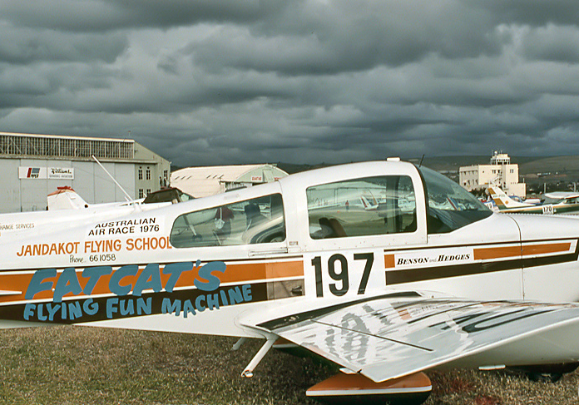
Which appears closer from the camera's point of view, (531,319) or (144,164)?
(531,319)

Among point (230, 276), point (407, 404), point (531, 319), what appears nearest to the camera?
point (531, 319)

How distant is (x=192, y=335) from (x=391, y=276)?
305 cm

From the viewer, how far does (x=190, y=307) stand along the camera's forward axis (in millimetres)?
4275

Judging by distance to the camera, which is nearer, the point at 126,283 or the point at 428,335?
the point at 428,335

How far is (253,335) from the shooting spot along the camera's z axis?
433 cm

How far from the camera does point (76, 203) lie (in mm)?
15555

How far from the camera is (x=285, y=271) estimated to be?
4.31m

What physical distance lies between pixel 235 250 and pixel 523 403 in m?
2.45

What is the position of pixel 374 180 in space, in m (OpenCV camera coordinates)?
(0.68, -0.18, 4.49)

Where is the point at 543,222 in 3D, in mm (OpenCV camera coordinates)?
(2193, 177, 4932)

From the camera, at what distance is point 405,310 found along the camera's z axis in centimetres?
390

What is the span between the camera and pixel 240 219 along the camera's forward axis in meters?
4.38

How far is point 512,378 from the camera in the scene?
15.5 ft

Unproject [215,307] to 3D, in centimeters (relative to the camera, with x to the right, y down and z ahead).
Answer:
(-58, 82, 429)

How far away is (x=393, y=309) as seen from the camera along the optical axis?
13.1 ft

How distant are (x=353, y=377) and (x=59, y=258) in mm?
2427

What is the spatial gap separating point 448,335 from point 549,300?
213 cm

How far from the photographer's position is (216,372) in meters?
5.08

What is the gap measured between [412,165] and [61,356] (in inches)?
160

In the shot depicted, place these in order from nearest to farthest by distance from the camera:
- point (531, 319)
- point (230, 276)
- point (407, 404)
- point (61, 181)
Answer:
point (531, 319), point (407, 404), point (230, 276), point (61, 181)

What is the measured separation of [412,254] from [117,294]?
235 cm
